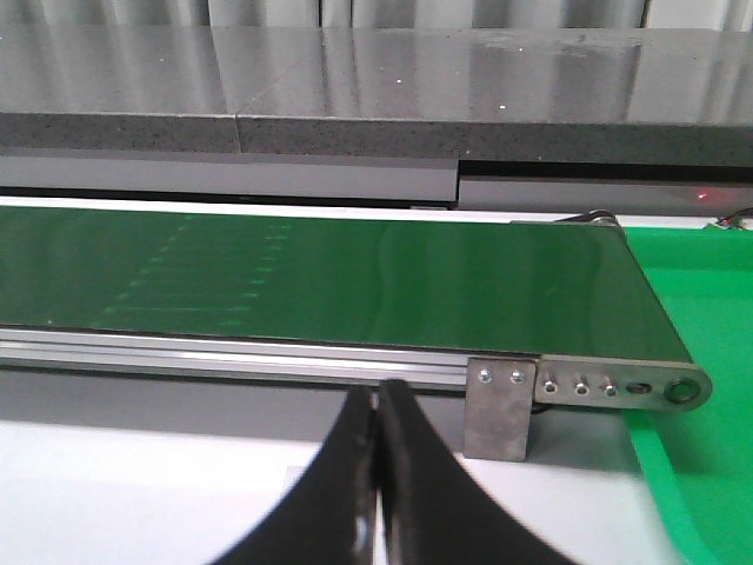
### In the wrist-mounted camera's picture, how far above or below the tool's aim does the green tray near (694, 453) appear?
That's 5.2 inches down, gripper frame.

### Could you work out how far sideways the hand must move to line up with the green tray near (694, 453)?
My estimate is 6.7 inches to the right.

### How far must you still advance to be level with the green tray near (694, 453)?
Around 6.2 inches to go.

